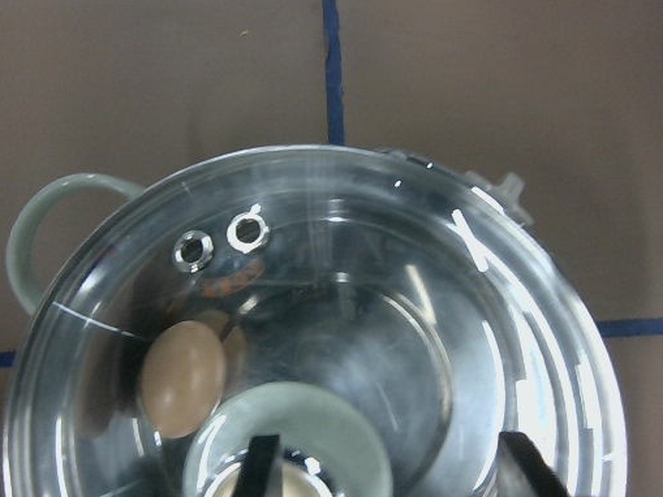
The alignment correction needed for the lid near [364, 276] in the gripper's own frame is 0 centimeters left and 3 centimeters up.
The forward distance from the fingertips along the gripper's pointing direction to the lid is 15 centimeters.
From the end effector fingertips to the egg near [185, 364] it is 17 centimeters.
